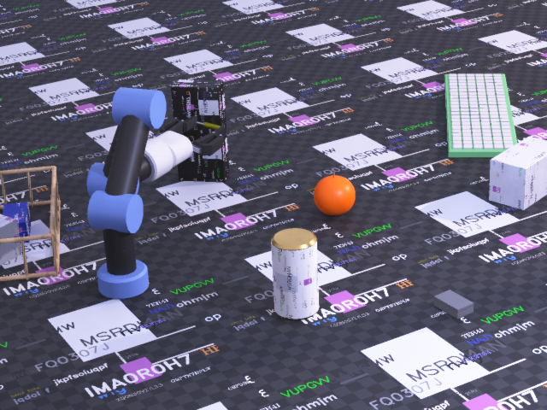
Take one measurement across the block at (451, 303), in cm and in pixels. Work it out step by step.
Real span ≈ 5.5 cm
Edge pixels: (437, 295), (469, 313)
Span in the image = √((469 − 437)² + (313 − 295)²) = 37 px
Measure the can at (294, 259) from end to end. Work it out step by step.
Real span ≈ 13.3 cm
Edge pixels: (293, 228), (296, 319)
Span in the image = √((296 − 293)² + (319 − 228)²) = 91 px
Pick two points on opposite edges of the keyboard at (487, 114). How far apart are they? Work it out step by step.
Real span ≈ 13.0 cm
Edge pixels: (446, 116), (511, 113)
Span in the image = √((511 − 446)² + (116 − 113)²) = 65 px
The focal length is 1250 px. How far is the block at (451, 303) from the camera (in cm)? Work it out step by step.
Depth = focal length × real span / span in the image = 1250 × 5.5 / 37 = 185.8 cm
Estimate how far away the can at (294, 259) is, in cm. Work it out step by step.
Depth = focal length × real span / span in the image = 1250 × 13.3 / 91 = 182.7 cm
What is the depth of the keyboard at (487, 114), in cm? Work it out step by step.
Depth = focal length × real span / span in the image = 1250 × 13.0 / 65 = 250.0 cm
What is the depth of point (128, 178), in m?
1.871
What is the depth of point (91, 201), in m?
1.862
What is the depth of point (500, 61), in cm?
282.1
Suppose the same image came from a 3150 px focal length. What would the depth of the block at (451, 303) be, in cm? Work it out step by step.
Depth = focal length × real span / span in the image = 3150 × 5.5 / 37 = 468.2 cm
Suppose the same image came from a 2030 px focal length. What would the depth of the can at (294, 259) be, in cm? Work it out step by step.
Depth = focal length × real span / span in the image = 2030 × 13.3 / 91 = 296.7 cm
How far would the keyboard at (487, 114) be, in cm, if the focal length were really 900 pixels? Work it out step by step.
Depth = focal length × real span / span in the image = 900 × 13.0 / 65 = 180.0 cm
